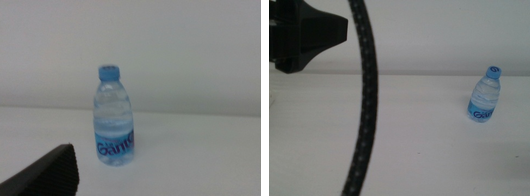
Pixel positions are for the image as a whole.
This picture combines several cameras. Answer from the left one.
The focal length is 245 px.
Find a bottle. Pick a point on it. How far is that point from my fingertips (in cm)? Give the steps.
Where the fingertips would meet: pixel (174, 165), depth ≈ 11.9 cm
Bottle: pixel (113, 116), depth ≈ 39.0 cm
Ahead = object depth − fingertip depth = 39.0 − 11.9 = 27.1 cm
Right of the fingertips ≈ -8.0 cm
Down from the fingertips ≈ -0.4 cm
Straight-line distance = √(ahead² + right² + down²) = √(27.1² + (-8.0)² + (-0.4)²) = 28.3 cm
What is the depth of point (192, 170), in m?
0.419
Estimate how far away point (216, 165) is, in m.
0.434
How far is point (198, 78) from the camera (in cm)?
63.6
